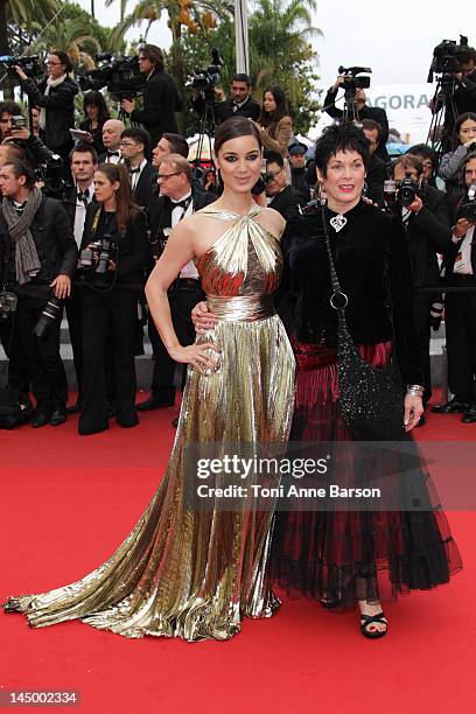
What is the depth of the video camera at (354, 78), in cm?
780.9
